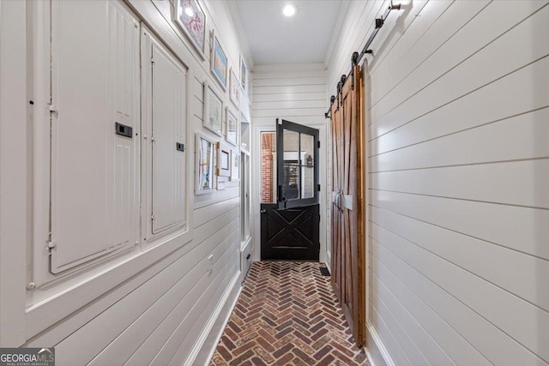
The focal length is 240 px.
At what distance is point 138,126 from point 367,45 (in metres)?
1.64

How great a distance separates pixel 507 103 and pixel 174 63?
1.48 metres

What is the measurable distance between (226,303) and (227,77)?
7.43 feet

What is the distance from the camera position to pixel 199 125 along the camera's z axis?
171cm

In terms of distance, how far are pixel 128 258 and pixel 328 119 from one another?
359 cm

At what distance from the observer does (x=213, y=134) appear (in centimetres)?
203

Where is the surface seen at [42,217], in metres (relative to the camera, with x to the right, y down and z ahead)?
(-0.61, 0.09, 0.63)

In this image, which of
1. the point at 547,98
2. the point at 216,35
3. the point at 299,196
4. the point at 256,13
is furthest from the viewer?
the point at 299,196

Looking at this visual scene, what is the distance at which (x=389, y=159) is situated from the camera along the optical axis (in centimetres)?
152

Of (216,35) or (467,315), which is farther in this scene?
(216,35)

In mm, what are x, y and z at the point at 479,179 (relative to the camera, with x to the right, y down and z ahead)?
(698, -12, 814)

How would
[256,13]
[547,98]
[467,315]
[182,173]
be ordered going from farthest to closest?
[256,13]
[182,173]
[467,315]
[547,98]

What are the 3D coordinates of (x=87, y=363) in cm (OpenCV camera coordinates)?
(-60, 58, 77)

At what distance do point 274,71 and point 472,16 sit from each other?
3.57 metres

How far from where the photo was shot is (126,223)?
3.13ft

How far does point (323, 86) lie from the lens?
13.3 ft

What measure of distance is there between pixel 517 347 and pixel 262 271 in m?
3.21

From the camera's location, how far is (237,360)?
185 centimetres

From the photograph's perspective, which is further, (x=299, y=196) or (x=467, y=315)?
(x=299, y=196)

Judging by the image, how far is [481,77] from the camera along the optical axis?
2.62ft

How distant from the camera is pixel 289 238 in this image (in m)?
4.07

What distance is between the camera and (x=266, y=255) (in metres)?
4.09
